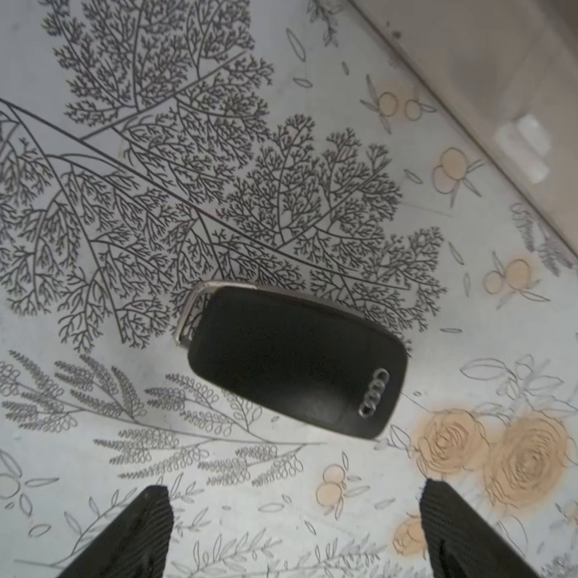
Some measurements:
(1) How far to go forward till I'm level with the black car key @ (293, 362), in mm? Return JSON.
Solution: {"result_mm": 17}
